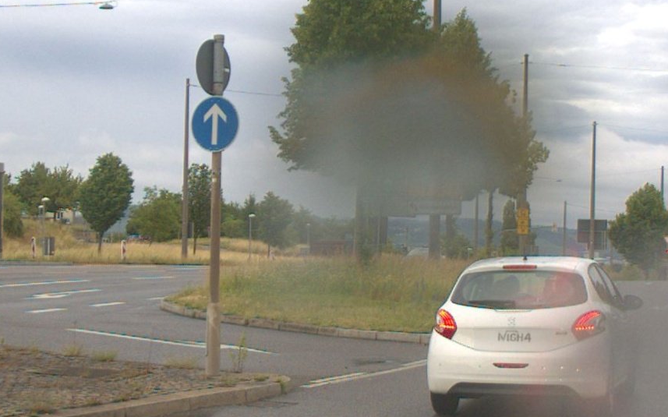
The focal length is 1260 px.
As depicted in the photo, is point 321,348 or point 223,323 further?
point 223,323

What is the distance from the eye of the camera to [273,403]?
510 inches

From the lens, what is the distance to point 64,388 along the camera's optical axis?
12.1 m

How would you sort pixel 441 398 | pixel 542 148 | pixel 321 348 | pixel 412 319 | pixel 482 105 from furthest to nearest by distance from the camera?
pixel 542 148, pixel 482 105, pixel 412 319, pixel 321 348, pixel 441 398

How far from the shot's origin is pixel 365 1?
35.1 m

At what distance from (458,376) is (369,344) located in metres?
9.89

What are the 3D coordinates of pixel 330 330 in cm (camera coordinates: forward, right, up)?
(2279, -6, -211)

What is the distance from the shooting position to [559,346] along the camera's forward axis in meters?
10.9

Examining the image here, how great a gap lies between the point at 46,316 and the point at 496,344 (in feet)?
49.8

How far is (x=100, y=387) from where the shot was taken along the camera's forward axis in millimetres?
12250

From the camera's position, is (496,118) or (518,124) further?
(518,124)

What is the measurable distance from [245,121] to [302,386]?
9.77ft

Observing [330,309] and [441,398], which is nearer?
[441,398]

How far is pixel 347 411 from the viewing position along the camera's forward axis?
12.1 m

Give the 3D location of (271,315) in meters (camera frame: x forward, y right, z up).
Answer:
(24.69, -1.22, -2.00)

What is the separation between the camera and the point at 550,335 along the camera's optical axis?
429 inches

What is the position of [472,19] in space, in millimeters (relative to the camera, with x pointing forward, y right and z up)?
(50471, 5497, 7179)

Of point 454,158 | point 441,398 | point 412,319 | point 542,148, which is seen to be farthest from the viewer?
point 542,148

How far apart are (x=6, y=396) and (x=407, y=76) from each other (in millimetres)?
24277

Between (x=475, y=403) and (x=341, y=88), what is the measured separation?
22.7 metres

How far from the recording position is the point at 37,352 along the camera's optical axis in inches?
636

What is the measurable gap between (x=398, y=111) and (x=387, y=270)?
15.8ft

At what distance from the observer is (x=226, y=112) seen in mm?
13953
